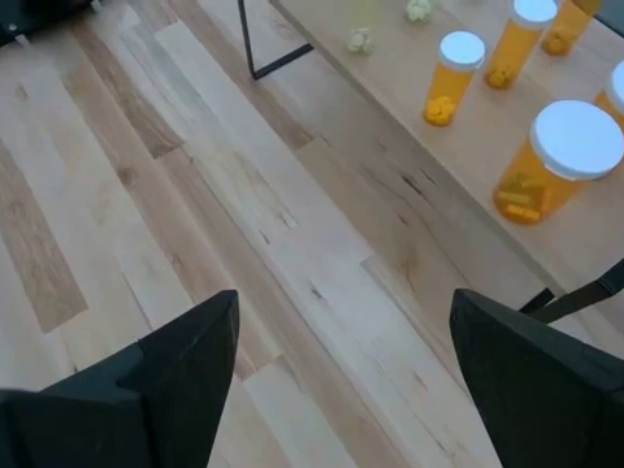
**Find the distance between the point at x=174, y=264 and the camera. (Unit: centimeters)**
That's 42.2 cm.

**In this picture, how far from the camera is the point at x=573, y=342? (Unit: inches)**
It's 2.9 in away.

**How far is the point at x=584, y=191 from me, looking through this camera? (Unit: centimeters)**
28.0 cm, roughly.

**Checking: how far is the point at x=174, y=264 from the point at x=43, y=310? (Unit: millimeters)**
133 mm or so.

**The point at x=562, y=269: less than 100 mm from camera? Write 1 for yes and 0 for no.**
0

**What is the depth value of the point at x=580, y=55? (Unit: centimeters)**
Looks like 32.8 cm.

